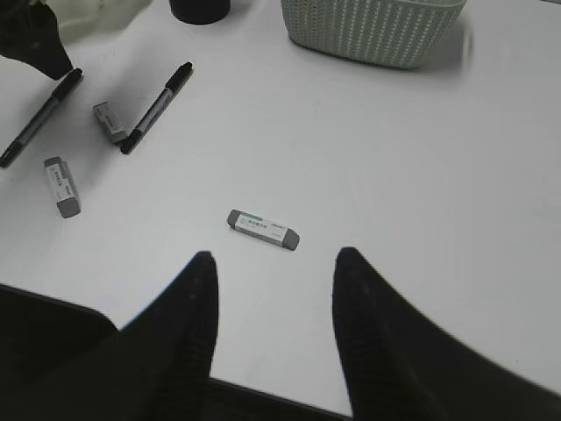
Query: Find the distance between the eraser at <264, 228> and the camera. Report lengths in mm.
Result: 358 mm.
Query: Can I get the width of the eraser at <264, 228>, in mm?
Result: 18 mm.
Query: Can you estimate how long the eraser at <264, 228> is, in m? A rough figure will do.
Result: 0.06 m.
